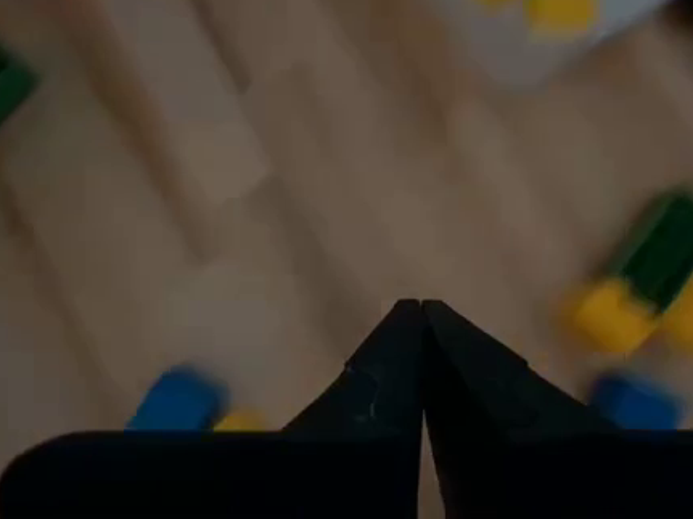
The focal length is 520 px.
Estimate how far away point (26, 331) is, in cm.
28.4
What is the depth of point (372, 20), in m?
0.30
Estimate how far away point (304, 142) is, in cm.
29.4
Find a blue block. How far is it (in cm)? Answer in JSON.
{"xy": [184, 404], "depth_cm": 25.0}
